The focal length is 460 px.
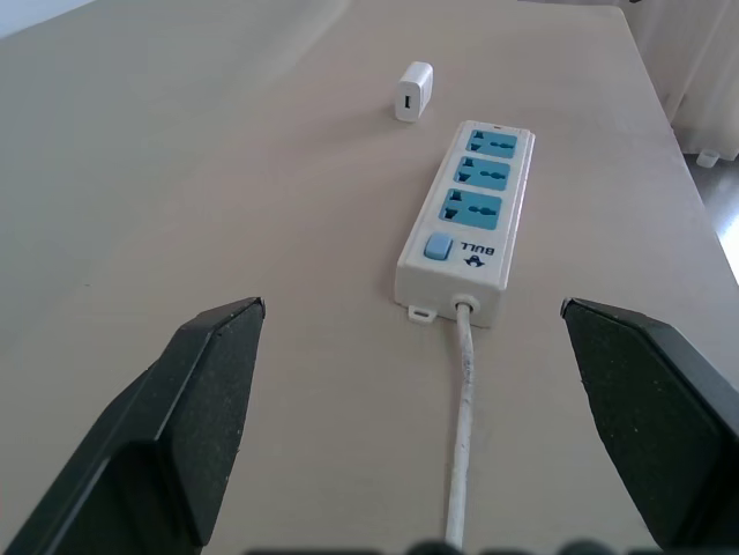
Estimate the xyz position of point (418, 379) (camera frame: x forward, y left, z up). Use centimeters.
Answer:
(23.0, -2.5, -5.1)

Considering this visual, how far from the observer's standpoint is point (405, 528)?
18.2 centimetres

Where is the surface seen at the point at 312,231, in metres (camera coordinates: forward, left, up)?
(0.311, 0.039, 0.032)

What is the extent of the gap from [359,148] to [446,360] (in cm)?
21.8

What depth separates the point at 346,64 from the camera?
506 millimetres

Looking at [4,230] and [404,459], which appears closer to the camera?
[404,459]

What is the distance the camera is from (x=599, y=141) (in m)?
0.395

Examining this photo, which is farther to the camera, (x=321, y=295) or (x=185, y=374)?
(x=321, y=295)

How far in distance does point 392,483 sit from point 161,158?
0.309 metres

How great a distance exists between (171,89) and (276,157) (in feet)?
0.557

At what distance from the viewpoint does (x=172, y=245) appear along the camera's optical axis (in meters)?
0.298

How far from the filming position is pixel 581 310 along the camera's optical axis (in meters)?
0.096

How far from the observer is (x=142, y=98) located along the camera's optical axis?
1.427 feet

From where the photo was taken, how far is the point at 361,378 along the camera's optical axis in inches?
9.09

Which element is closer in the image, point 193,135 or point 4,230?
point 4,230

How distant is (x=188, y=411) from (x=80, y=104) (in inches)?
18.69

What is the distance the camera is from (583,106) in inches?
17.33

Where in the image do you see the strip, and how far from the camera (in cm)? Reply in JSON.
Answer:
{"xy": [465, 217], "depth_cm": 26.4}
